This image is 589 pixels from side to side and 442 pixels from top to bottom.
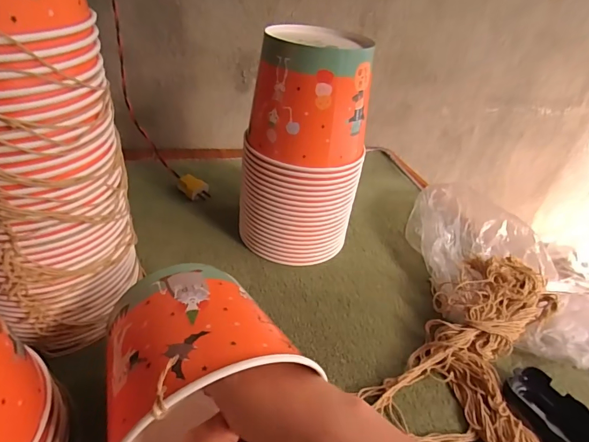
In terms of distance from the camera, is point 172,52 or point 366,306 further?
point 172,52

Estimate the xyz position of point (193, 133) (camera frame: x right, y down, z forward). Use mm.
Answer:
(-209, -181, 807)

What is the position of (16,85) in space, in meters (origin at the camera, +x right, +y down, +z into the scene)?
(-0.190, -0.093, 0.263)

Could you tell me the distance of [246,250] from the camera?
57.3 cm

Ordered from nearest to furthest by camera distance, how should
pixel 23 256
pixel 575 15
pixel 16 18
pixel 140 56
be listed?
pixel 16 18 → pixel 23 256 → pixel 140 56 → pixel 575 15

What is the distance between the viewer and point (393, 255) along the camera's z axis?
602 mm

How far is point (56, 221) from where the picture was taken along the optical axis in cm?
33.0

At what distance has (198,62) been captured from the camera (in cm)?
74.1

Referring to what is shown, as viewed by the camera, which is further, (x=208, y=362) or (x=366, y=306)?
(x=366, y=306)

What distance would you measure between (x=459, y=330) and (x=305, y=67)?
33.8 centimetres

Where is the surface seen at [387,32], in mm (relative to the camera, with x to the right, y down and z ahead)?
(187, -381, 808)

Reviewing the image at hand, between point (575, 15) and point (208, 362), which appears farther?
point (575, 15)

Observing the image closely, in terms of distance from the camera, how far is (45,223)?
0.325m

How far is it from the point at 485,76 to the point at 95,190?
913mm

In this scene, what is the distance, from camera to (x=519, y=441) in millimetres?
372

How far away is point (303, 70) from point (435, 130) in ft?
2.128

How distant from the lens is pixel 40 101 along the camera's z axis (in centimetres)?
28.1

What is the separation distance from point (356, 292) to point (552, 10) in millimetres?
817

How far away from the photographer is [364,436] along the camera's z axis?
254 millimetres

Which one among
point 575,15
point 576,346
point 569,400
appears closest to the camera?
point 569,400

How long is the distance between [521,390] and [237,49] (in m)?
0.695

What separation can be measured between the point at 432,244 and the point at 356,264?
112mm

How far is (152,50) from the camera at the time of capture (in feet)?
2.306
